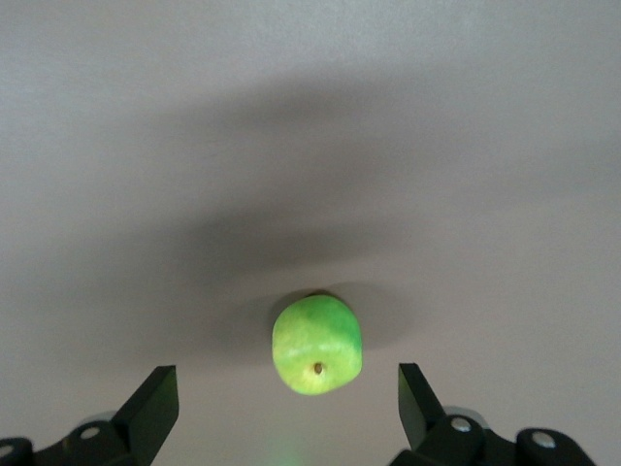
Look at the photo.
farthest of the spot at pixel x=151, y=49 and the spot at pixel x=495, y=347:
the spot at pixel x=495, y=347
farther from lens, the spot at pixel x=197, y=49 or the spot at pixel x=254, y=419:
the spot at pixel x=254, y=419
depth difference (the spot at pixel x=59, y=438 farther than the spot at pixel x=525, y=371):
3.1 inches
point-to-point distance the spot at pixel x=197, y=49–the spot at pixel x=53, y=436:
19.1 inches
